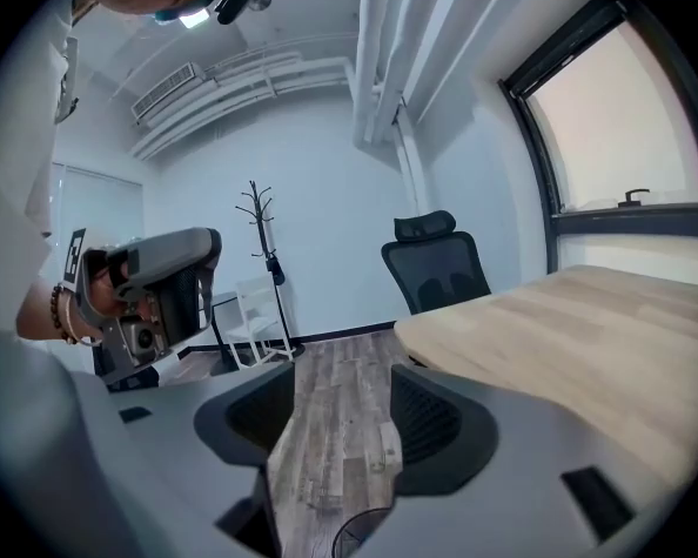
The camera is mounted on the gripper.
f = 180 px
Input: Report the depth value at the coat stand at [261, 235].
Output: Approx. 59.6 in
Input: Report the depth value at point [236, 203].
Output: Approx. 61.7 in
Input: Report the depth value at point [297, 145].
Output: Approx. 59.7 in
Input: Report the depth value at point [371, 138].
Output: Approx. 58.2 in
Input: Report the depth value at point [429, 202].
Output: Approx. 48.2 in
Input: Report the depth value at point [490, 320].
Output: Approx. 11.5 in
